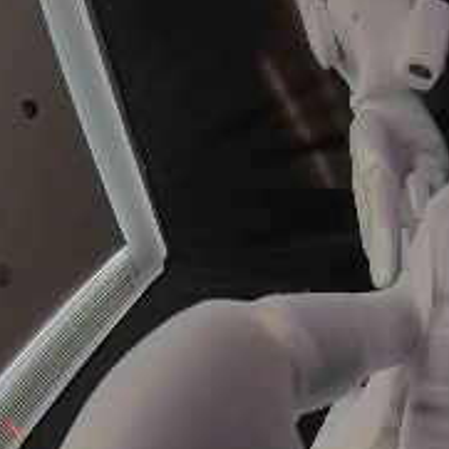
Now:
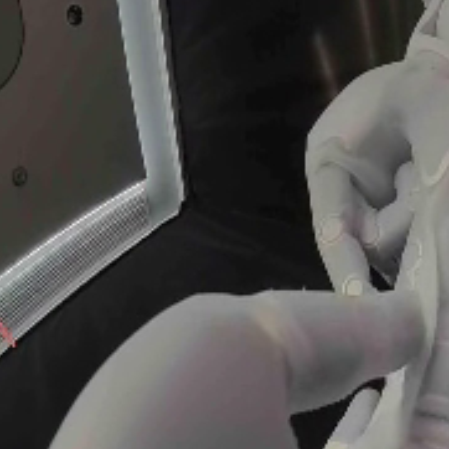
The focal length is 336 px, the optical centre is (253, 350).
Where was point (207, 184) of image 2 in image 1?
[186, 233]
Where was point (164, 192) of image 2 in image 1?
[147, 253]
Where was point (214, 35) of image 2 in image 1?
[164, 89]
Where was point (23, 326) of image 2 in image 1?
[32, 419]
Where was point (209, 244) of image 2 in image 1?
[198, 290]
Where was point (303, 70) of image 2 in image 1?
[256, 93]
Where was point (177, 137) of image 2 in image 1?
[149, 197]
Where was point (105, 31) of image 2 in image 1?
[60, 114]
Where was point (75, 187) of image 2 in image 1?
[59, 272]
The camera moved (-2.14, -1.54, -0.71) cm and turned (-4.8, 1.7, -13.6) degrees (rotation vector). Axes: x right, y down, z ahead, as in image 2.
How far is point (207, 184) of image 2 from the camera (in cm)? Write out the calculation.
In image 1: (186, 233)
Lens distortion: too large to triangulate
Depth ≈ 154.9 cm
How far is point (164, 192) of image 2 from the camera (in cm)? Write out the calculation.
In image 1: (147, 253)
Lens distortion: too large to triangulate
Depth ≈ 152.5 cm
